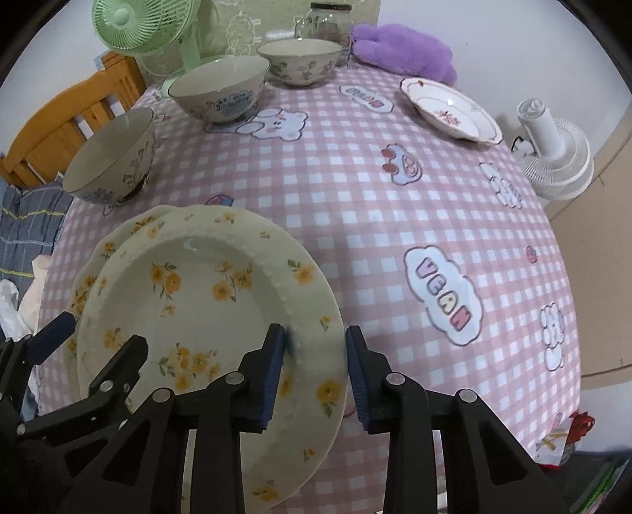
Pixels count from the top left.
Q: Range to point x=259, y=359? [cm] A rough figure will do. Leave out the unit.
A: 9
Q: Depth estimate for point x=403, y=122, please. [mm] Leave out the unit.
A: 271
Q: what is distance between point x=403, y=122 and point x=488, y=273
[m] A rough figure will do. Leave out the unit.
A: 0.22
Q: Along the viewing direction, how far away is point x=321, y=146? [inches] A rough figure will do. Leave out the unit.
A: 9
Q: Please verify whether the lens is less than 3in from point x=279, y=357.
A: nope
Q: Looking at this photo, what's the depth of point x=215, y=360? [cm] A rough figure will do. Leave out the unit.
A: 13
